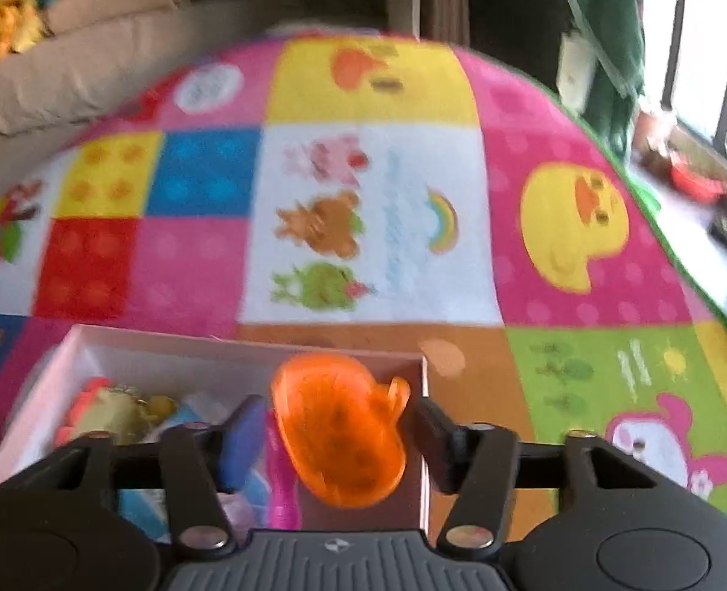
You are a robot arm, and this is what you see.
Euclidean pixel 483,19–pixel 88,185 (centimeters): 73.3
pixel 634,360 behind pixel 128,418 (depth) (centimeters): 9.3
pixel 194,361 / pixel 198,244 distance (centimeters): 15.3
pixel 88,185 depth (centimeters): 35.2
pixel 483,19 z-depth (centimeters): 71.2
